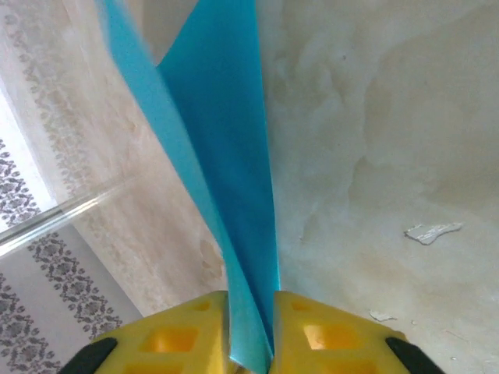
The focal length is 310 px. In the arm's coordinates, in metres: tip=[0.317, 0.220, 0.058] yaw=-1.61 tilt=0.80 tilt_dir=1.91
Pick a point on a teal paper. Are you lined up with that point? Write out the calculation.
Teal paper: at (207, 121)
Spot straight below the gripper: (336, 221)
Offset right in the picture ≈ -0.062 m
Offset up in the picture ≈ 0.024 m
Picture right, in the arm's axes = (cos(yaw), sin(yaw)) = (cos(-1.61), sin(-1.61)) = (-0.039, -0.999)
Picture up, in the arm's axes = (-sin(yaw), cos(yaw)) = (0.999, -0.039)
Move = offset right × picture right + offset up × picture up = -0.062 × (-0.039, -0.999) + 0.024 × (0.999, -0.039) = (0.026, 0.061) m
Goal = tip + move = (0.317, 0.220) + (0.026, 0.061) = (0.343, 0.281) m
Distance to move = √(0.026² + 0.061²) = 0.066 m
Lined up (within 0.02 m)? 0.066 ≥ 0.02, so no
